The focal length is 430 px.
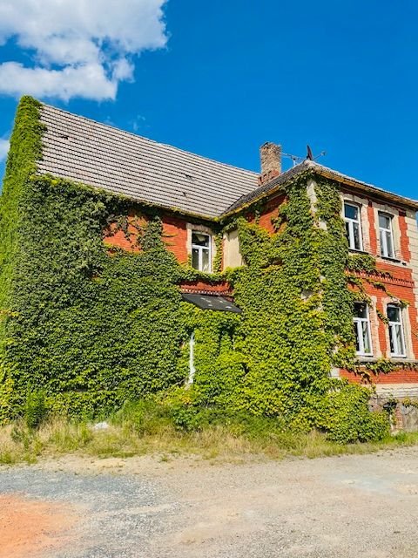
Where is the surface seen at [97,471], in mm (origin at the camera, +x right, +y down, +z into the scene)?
(-2477, 4284, 9484)

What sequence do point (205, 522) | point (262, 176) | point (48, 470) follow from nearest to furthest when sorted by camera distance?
point (205, 522), point (48, 470), point (262, 176)

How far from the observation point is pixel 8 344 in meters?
13.1

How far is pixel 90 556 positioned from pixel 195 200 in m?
15.4

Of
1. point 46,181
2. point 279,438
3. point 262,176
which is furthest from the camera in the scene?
point 262,176

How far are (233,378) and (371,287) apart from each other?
588cm

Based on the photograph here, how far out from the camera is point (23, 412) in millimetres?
12906

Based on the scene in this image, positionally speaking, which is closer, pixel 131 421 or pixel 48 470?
pixel 48 470

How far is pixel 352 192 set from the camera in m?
15.7

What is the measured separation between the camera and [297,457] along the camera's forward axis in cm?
1136

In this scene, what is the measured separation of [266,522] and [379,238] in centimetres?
1237

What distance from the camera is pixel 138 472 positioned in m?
9.48

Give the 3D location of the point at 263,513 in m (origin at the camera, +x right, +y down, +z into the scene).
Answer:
(0.87, 3.73, 6.78)

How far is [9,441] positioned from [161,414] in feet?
14.1

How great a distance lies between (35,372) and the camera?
13258 mm

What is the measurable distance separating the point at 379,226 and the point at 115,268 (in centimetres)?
1014

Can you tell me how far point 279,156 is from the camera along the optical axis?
21.4 meters

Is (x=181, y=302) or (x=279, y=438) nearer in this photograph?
(x=279, y=438)

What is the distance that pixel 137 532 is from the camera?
5957 millimetres

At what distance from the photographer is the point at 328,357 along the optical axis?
13031 mm

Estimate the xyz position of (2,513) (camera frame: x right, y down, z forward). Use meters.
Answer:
(-3.30, 3.73, 6.78)

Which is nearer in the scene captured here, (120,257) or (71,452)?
(71,452)

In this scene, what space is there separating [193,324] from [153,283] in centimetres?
211
